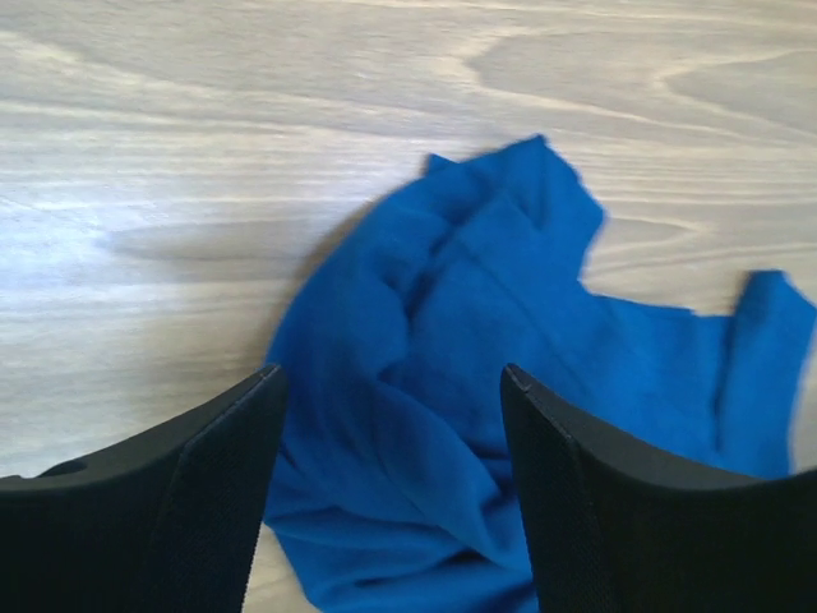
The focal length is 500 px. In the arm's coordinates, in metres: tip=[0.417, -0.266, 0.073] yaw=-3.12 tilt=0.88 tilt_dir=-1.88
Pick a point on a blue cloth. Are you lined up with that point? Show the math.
Blue cloth: at (392, 510)
Going straight down, the gripper lands at: (375, 367)
Error right in the picture ≈ 0.008 m
Error up in the picture ≈ -0.052 m
Picture right, in the arm's axes = (cos(yaw), sin(yaw)) = (cos(-3.12), sin(-3.12)) = (-1.000, -0.022)
Picture up, in the arm's axes = (-sin(yaw), cos(yaw)) = (0.022, -1.000)
Move = error right · picture right + error up · picture up = 0.008 · (-1.000, -0.022) + (-0.052) · (0.022, -1.000) = (-0.009, 0.052) m
Target = tip + move = (0.417, -0.266) + (-0.009, 0.052) = (0.408, -0.214) m
Distance to move = √((-0.009)² + 0.052²) = 0.053 m
Lined up (within 0.02 m)? 0.053 ≥ 0.02, so no
